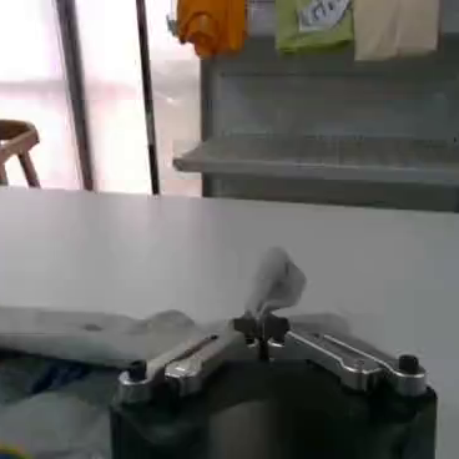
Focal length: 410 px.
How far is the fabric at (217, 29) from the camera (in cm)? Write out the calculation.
Actual size: about 18.5 cm
Edges: (177, 29), (246, 29)
Size in the image = 246 - 177 = 69 px
Depth = focal length * actual size / size in the image = 410 * 18.5 / 69 = 109.9 cm
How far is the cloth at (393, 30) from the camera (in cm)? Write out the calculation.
Actual size: about 19.0 cm
Edges: (354, 30), (438, 30)
Size in the image = 438 - 354 = 84 px
Depth = focal length * actual size / size in the image = 410 * 19.0 / 84 = 92.7 cm
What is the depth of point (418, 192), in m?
1.40
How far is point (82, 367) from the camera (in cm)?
28.3
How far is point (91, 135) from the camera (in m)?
1.92
